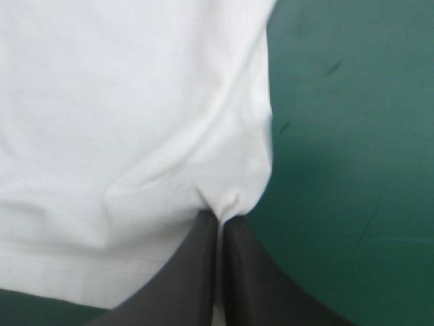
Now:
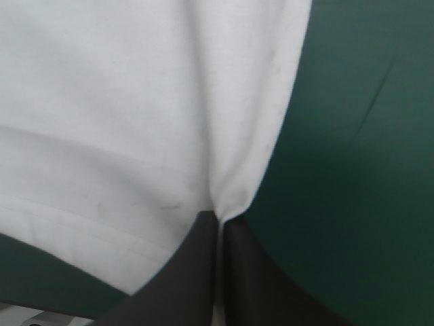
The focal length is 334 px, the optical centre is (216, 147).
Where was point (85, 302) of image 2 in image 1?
out of view
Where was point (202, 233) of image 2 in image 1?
on the gripper
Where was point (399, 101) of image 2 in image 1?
[380, 239]
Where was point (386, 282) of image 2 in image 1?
out of view
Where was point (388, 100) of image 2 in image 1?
[372, 238]
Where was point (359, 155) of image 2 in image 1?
[351, 278]
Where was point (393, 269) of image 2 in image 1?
out of view
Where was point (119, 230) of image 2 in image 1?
out of view
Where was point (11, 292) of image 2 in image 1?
out of view
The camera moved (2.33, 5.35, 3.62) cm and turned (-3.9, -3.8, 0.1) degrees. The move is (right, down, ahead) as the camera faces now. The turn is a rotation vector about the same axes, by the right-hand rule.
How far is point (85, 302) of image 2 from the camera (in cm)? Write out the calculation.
In image 1: out of view, so can't triangulate
Depth ~ 17.9 cm
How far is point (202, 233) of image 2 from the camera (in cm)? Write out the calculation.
In image 1: it moves with the camera, so can't triangulate
Depth ~ 9.9 cm
